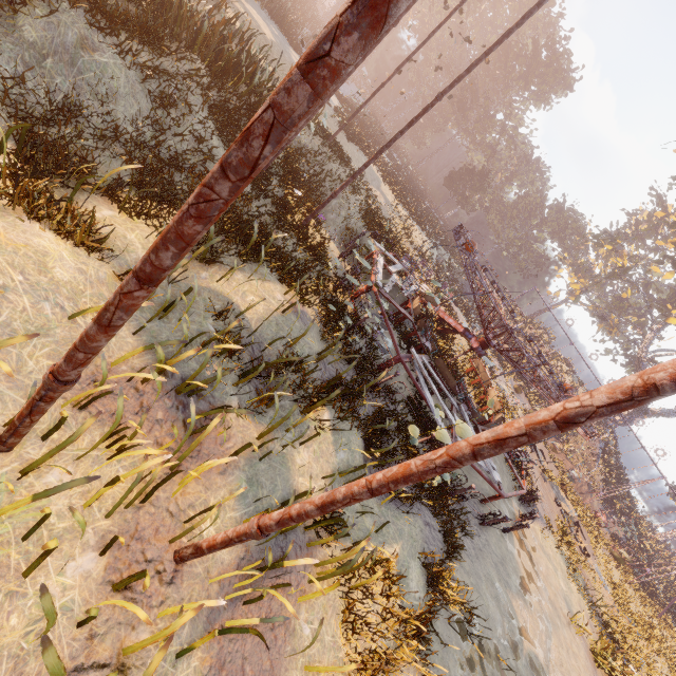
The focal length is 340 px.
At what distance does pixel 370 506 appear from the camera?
7688mm

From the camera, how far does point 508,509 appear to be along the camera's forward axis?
45.0 feet

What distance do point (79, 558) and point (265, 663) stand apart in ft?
8.91

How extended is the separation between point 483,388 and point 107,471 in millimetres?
18403

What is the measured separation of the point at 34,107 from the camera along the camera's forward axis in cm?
609

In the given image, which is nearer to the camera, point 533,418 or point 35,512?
point 533,418

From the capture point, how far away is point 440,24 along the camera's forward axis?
14266 mm

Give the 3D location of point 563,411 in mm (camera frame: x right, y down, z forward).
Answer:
(1248, 406, 1871)

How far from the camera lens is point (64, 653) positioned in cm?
270

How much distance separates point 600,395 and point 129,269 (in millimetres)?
5995

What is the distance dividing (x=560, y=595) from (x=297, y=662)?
13.5 metres

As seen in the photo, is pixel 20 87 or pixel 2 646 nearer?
pixel 2 646

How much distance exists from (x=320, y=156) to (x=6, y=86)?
12239 mm

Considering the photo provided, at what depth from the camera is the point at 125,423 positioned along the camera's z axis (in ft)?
14.4

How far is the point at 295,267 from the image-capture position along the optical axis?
9859mm

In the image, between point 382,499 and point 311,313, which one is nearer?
point 382,499

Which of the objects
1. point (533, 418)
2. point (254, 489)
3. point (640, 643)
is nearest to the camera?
point (533, 418)

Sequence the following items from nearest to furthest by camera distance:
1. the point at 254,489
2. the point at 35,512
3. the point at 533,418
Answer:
the point at 533,418 < the point at 35,512 < the point at 254,489

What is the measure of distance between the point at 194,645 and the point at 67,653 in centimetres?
103

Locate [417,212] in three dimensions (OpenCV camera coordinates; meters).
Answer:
(7.32, -11.49, 31.03)

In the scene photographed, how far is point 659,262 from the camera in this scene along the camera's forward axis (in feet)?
102

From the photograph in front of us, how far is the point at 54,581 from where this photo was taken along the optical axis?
289 cm

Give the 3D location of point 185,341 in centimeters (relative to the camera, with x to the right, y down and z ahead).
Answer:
(-202, 5, 446)
